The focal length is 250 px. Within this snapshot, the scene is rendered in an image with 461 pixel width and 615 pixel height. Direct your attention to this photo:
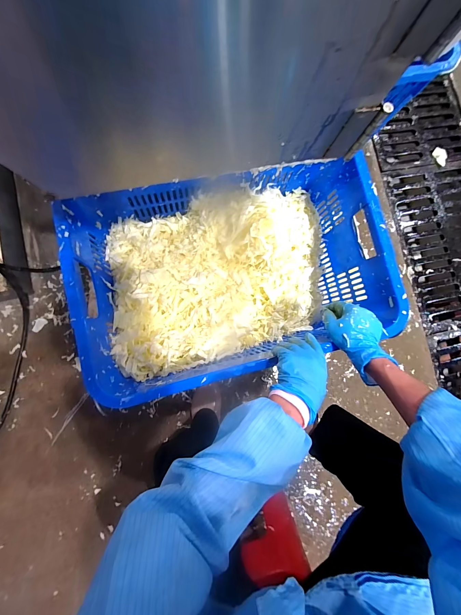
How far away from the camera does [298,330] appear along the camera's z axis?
671mm

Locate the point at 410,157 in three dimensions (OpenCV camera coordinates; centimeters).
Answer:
(66.4, -55.1, 91.8)

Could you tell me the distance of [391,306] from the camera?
0.494 meters

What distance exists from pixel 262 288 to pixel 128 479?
66.1 cm

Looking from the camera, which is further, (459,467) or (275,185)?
(275,185)

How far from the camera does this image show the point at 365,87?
0.252 m

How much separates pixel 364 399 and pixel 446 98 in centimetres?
116.7

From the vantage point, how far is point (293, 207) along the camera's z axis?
65.3 cm

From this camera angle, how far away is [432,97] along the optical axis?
3.165 feet

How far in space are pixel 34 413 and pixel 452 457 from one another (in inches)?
36.10

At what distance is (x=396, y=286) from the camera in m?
0.481

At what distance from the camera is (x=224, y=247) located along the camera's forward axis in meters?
0.591

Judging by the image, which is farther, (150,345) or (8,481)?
(8,481)

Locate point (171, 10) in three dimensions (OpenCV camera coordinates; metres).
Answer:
(-0.105, -0.532, 0.446)

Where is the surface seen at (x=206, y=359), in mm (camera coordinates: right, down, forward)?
(-51, 110, 525)

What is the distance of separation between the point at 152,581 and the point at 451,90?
1.557 m

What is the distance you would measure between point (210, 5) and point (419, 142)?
85.6cm

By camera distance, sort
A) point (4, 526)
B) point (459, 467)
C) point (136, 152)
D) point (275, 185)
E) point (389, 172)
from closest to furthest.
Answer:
1. point (459, 467)
2. point (136, 152)
3. point (275, 185)
4. point (4, 526)
5. point (389, 172)

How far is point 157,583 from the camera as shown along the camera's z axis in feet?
0.664

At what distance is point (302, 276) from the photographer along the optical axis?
673 mm

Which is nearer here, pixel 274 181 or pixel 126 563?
pixel 126 563

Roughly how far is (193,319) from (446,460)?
1.483 feet

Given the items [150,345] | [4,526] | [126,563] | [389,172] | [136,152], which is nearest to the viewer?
[126,563]
